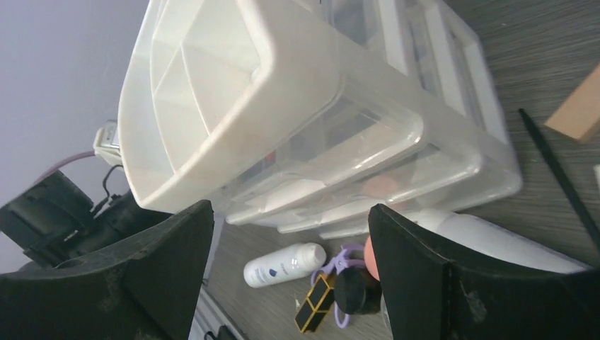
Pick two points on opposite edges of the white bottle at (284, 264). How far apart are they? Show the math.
Physical span ≈ 4.1 cm
Edges: (280, 249), (288, 280)
Span in pixels = √((288 - 280)² + (280 - 249)²) = 32 px
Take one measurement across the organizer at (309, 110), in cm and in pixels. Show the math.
Physical span ≈ 34.3 cm
Edges: (119, 118), (502, 118)
Span in pixels = 502 - 119 = 383 px
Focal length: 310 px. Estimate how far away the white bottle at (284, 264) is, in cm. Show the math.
Distance = focal length × physical span / span in pixels = 310 × 4.1 / 32 = 39.7 cm
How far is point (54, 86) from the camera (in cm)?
56.5
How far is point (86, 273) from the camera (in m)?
0.064
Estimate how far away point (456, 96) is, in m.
0.207
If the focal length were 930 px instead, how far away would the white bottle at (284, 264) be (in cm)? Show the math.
Distance = focal length × physical span / span in pixels = 930 × 4.1 / 32 = 119.2 cm
